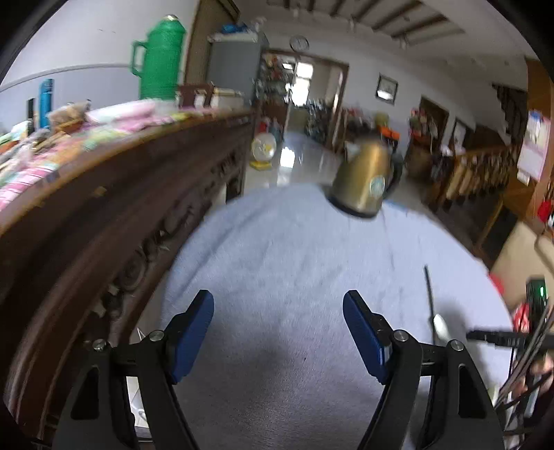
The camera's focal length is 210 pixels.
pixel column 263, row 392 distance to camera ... 182 millimeters
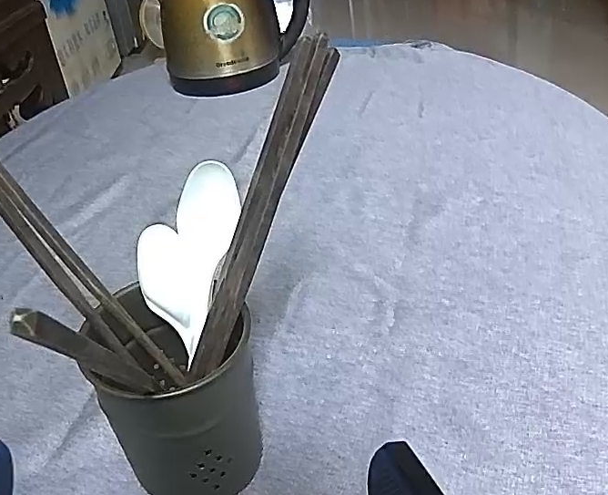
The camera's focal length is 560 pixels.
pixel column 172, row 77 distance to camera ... 739 millimeters
